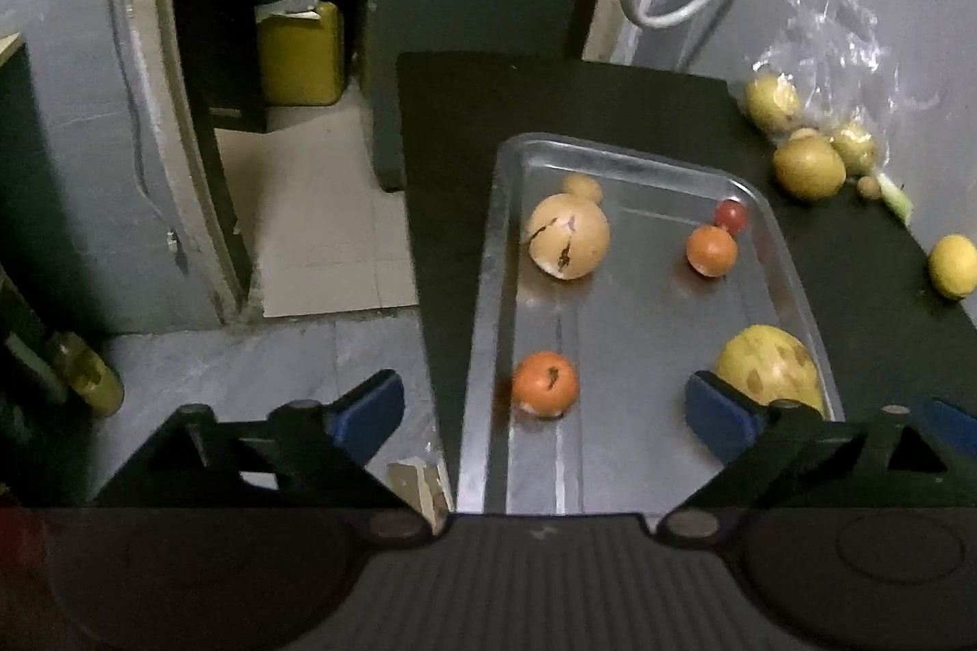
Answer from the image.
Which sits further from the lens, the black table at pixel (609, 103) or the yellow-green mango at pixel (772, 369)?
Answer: black table
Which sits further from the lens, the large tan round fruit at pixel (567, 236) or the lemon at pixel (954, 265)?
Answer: lemon
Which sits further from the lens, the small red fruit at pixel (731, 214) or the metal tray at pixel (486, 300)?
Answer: small red fruit
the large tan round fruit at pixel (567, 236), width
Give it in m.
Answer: 0.046
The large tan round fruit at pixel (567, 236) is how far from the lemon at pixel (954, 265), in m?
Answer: 0.360
